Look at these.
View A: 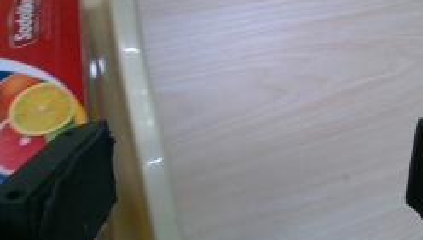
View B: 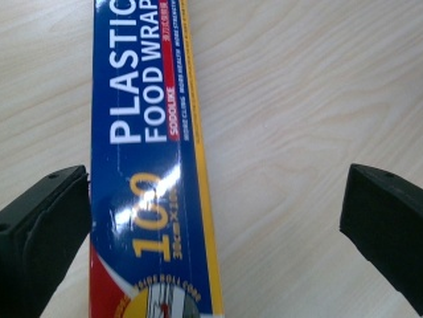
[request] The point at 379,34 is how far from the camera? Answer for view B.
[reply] 27.3 cm
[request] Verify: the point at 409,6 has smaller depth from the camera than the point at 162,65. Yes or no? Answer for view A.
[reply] no
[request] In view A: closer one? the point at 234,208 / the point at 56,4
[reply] the point at 56,4
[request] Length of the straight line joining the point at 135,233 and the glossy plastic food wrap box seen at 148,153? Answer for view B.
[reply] 3.5 cm
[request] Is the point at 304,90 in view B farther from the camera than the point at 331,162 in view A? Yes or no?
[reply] no
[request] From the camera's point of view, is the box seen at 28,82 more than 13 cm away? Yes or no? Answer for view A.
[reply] yes
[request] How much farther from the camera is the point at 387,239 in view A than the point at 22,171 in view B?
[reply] 17.2 cm
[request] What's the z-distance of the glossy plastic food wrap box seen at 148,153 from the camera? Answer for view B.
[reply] 12.4 cm
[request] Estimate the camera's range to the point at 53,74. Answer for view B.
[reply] 18.3 cm
